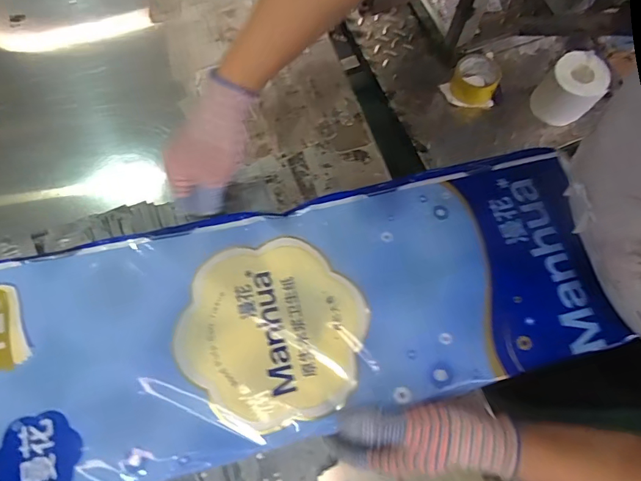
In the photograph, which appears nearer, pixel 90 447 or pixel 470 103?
pixel 90 447

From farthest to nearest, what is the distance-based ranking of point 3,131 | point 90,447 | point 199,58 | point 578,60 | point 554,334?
point 3,131
point 578,60
point 199,58
point 554,334
point 90,447

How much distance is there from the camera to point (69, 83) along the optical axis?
107.0 centimetres

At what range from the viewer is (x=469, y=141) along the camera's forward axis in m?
0.92

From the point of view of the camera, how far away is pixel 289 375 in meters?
0.37

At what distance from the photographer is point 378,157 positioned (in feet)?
1.89

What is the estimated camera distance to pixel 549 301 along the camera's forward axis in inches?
16.23

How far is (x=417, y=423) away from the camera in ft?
1.16

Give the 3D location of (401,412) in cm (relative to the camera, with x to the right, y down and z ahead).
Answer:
(6.8, 14.3, 37.1)

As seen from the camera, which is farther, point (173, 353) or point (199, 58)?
point (199, 58)

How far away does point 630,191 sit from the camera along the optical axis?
0.28 meters

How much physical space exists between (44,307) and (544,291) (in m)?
0.44

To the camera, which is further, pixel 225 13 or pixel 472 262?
pixel 225 13

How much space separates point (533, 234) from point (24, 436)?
0.47 metres

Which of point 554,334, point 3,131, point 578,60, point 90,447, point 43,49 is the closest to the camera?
point 90,447

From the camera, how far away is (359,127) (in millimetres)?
584

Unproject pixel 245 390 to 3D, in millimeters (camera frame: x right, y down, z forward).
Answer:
(-61, 123, 366)

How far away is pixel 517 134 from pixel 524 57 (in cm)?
26.0

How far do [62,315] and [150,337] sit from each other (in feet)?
0.25

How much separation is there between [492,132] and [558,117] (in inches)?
5.75

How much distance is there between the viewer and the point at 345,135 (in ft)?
1.90

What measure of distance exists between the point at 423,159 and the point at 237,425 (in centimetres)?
69.0

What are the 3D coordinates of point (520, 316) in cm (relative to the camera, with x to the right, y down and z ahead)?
(18.1, 6.9, 40.4)
